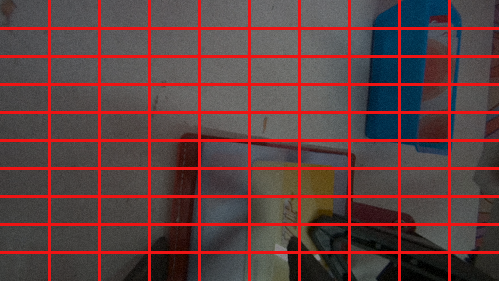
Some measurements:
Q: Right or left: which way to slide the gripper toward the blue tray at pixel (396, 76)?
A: right
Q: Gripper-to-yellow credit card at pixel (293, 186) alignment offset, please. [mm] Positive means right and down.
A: 40, -14
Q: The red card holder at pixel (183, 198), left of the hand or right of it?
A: left
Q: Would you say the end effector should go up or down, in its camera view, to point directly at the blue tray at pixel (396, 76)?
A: up
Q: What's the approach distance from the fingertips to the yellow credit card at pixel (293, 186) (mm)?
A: 29
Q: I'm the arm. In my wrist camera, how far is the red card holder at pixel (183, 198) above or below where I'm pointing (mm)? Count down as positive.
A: -20
